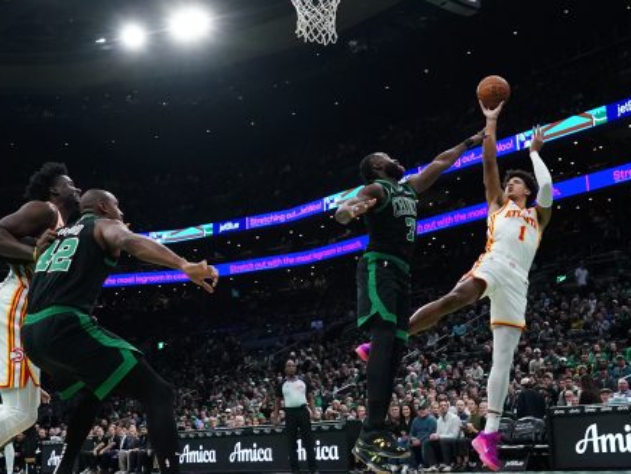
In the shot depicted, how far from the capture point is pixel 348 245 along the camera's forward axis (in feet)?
121

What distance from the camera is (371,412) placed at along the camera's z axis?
19.1 ft

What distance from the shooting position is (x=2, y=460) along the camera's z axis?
24374 mm

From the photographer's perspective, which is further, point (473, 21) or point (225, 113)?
point (225, 113)

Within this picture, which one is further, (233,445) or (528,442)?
(233,445)

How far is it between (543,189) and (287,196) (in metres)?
33.2

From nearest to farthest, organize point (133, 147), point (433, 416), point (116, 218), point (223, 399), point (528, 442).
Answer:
point (116, 218) → point (528, 442) → point (433, 416) → point (223, 399) → point (133, 147)

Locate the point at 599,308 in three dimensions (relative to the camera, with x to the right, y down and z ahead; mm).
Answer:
(7462, 1864, 23131)

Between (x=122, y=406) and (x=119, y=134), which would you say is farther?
(x=119, y=134)

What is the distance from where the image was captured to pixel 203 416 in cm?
2590

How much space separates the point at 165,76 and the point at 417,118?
11481 millimetres

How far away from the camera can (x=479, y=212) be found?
31974 millimetres

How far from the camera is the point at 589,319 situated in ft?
74.9

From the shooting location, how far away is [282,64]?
3673cm

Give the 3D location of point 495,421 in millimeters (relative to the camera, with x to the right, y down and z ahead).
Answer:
(1315, 1344, 6393)

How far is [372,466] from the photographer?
5.84m

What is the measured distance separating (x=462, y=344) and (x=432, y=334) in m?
2.56

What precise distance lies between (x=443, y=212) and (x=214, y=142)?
1410cm

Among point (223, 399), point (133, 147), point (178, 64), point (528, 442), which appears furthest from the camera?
point (133, 147)

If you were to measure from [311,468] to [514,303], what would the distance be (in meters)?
8.39

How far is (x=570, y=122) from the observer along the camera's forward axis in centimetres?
2853

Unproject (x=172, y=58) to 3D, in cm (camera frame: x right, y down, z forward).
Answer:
(-608, -760, 3672)

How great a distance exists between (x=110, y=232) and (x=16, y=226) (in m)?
1.52
